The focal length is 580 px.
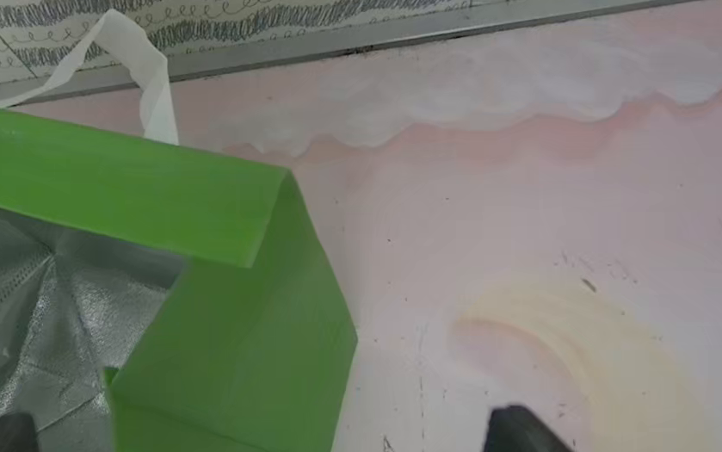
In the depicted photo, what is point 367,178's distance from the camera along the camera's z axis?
43.8 centimetres

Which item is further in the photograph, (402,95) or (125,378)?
(402,95)

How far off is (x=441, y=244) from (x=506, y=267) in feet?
0.138

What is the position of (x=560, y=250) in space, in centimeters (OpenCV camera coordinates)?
(12.5, 1.0, 41.4)

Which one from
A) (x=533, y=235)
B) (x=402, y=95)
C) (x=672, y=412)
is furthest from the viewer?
(x=402, y=95)

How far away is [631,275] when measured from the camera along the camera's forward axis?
0.407 meters

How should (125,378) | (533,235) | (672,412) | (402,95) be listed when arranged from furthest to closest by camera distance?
1. (402,95)
2. (533,235)
3. (672,412)
4. (125,378)

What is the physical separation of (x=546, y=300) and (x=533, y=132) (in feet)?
0.369

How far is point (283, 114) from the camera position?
45.9 cm

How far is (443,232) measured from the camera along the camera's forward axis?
16.62 inches

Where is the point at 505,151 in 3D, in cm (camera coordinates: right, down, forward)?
(10.0, -5.3, 43.8)

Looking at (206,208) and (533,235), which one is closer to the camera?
(206,208)

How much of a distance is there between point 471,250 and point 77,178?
29.9cm

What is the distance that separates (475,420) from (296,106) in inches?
9.36

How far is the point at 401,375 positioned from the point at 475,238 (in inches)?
3.87

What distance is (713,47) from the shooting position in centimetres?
45.5

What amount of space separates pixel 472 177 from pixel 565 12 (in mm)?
167

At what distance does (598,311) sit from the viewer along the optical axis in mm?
401

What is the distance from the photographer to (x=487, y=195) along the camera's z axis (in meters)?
0.428

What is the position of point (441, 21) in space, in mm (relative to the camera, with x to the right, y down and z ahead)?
(67, -164, 495)

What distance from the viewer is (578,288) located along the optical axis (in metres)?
0.406

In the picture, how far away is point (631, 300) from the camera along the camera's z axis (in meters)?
0.403
